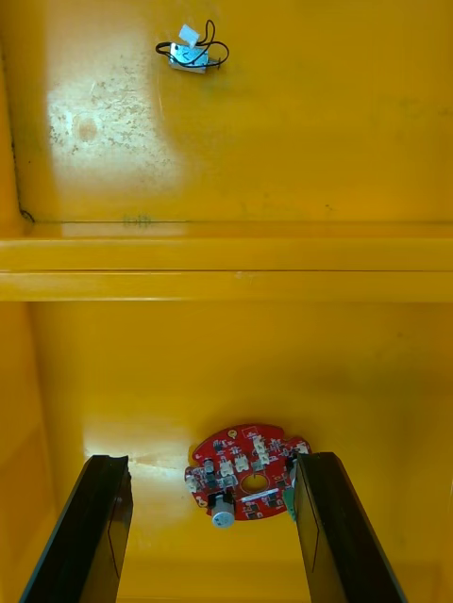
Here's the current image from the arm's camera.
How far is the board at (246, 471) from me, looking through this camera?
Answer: 0.257 metres
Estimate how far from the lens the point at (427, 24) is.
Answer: 0.203 metres
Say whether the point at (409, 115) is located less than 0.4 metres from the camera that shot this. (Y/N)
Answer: Y
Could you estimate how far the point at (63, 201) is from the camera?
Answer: 0.231 metres
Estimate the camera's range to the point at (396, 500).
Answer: 0.275 metres
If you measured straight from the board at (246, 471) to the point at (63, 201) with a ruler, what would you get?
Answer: 0.218 metres
